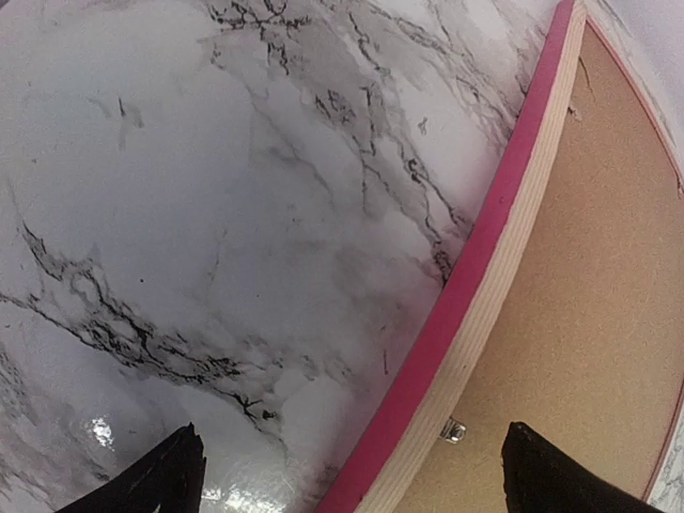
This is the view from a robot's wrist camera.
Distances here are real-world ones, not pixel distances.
Distance between point (545, 412) and point (509, 211) please
95 mm.
What's the z-distance of point (492, 311) from the camera?
120 mm.
how far point (307, 342) from point (357, 242)
37 mm.
What is the true 3D distance from point (492, 311) to point (555, 312)?
50 mm.
Give me the depth of point (545, 412).
142 mm.
